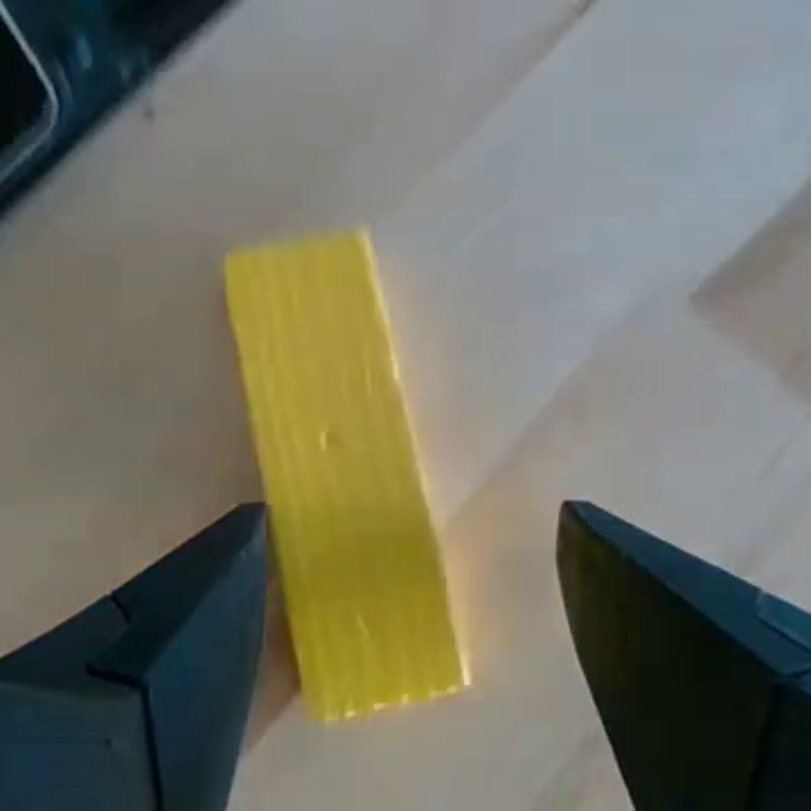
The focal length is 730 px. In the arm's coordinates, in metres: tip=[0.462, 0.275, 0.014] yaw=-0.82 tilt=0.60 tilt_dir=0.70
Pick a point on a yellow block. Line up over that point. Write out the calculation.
Yellow block: at (366, 586)
Going straight down, the gripper lands at: (423, 534)
Gap right in the image ≈ -0.009 m
Gap up in the image ≈ -0.007 m
Image right, in the arm's axes = (cos(yaw), sin(yaw)) = (cos(-0.82), sin(-0.82)) = (0.682, -0.731)
Image up, in the arm's axes = (-sin(yaw), cos(yaw)) = (0.731, 0.682)
Move = gap right × image right + gap up × image up = -0.009 × (0.682, -0.731) + (-0.007) × (0.731, 0.682) = (-0.011, 0.002) m
Target = tip + move = (0.462, 0.275) + (-0.011, 0.002) = (0.451, 0.277) m
Distance to move = √((-0.011)² + 0.002²) = 0.011 m
Lined up already (within 0.02 m)? 0.011 < 0.02, so yes
